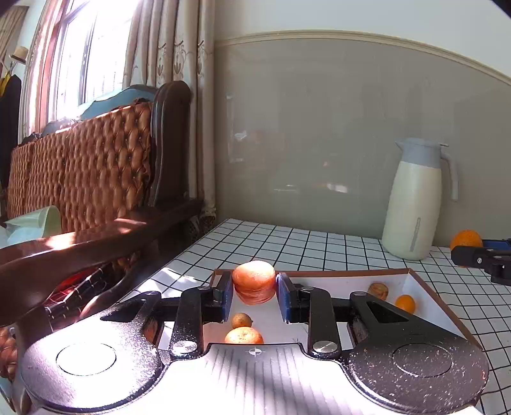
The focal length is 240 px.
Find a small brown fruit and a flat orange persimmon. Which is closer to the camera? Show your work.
Small brown fruit: at (241, 320), depth ≈ 27.0 cm
Flat orange persimmon: at (254, 281), depth ≈ 13.1 cm
Comparison: 13.1 < 27.0
Answer: flat orange persimmon
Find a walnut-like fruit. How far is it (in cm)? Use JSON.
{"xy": [378, 290], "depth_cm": 32.8}
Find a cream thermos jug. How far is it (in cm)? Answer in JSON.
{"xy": [415, 198], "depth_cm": 42.5}
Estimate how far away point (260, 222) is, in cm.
71.0
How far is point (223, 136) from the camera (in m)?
0.668
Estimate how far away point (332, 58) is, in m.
0.506
